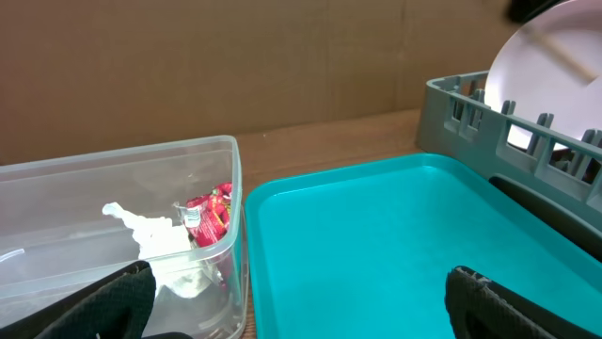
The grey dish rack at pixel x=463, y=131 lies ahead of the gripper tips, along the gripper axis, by 32.6 cm.
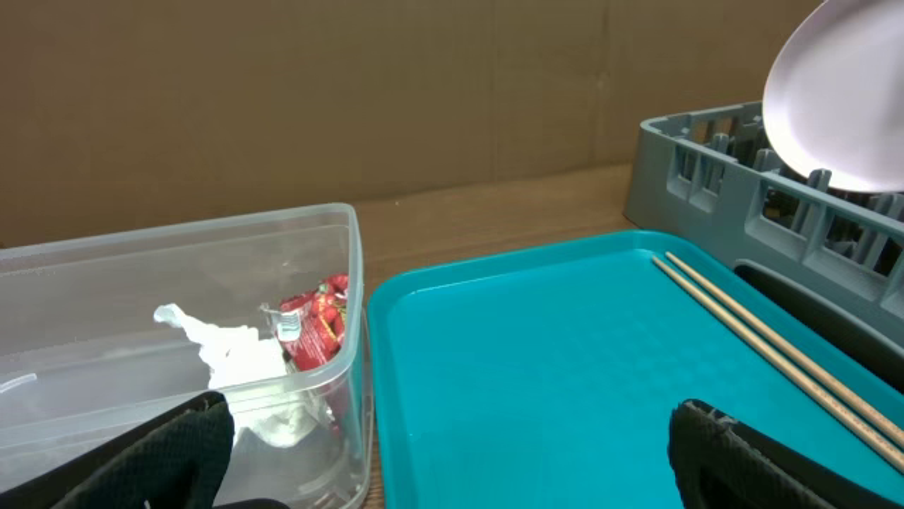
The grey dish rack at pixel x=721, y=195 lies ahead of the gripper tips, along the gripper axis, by 29.7 cm.
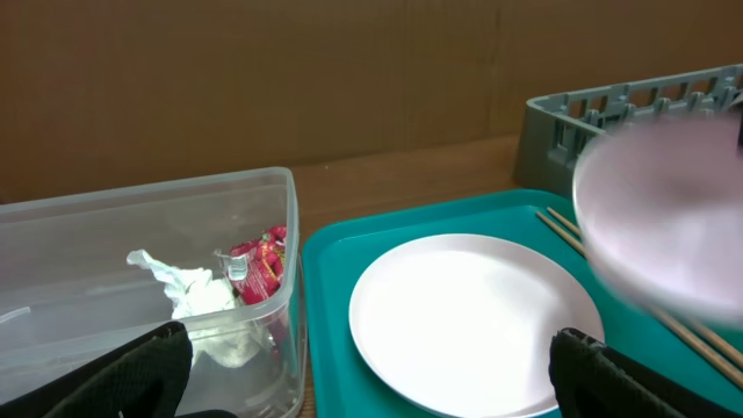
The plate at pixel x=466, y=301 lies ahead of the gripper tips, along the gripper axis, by 17.8 cm.
